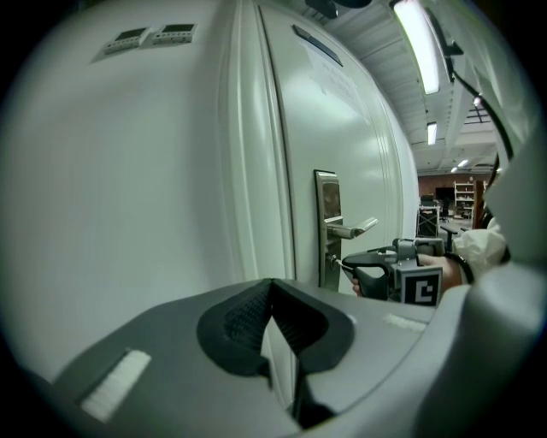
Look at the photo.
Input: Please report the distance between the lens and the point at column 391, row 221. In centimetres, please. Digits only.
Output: 54.7
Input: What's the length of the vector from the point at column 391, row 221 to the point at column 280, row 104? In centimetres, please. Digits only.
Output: 74.5
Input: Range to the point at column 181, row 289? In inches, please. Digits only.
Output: 5.5
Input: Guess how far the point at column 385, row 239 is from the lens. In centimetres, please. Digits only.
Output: 50.6
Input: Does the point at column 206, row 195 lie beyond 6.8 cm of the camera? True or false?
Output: true
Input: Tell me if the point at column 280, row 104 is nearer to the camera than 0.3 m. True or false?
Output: true
